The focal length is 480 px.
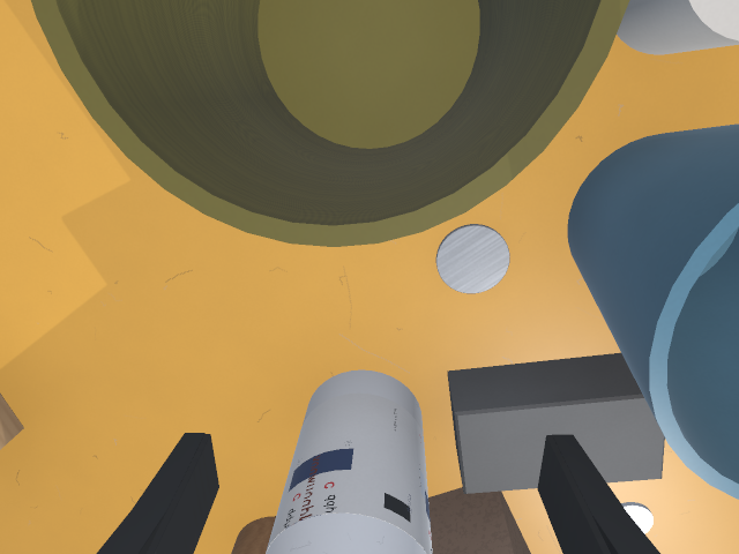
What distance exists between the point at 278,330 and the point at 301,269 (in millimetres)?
26

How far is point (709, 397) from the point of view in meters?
0.116

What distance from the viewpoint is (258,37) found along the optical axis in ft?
0.448

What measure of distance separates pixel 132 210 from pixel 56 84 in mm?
43

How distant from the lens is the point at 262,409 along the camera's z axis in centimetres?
18.9

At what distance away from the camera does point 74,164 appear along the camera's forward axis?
15.7 centimetres

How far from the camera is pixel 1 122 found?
6.05 inches

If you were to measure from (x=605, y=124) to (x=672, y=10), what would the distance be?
0.134 feet

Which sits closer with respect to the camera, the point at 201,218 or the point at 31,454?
the point at 201,218

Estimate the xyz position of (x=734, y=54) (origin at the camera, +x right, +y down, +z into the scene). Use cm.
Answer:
(10.4, -6.3, 13.5)

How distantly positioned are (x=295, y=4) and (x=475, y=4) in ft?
0.164

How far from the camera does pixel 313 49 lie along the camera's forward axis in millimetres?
137

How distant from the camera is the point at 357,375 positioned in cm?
17.7

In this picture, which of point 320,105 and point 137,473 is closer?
point 320,105

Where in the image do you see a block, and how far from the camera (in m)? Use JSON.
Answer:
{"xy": [549, 404], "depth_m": 0.151}

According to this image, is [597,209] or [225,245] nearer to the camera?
[597,209]

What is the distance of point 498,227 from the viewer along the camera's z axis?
15.7 cm

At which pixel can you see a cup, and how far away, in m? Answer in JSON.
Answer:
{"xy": [649, 274], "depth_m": 0.087}

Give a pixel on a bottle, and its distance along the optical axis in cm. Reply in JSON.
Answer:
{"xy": [357, 472], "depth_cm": 13.2}

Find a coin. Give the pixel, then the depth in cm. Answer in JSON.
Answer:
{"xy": [472, 259], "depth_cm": 16.0}

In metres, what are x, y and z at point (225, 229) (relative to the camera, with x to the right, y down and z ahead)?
(-0.049, -0.016, 0.163)
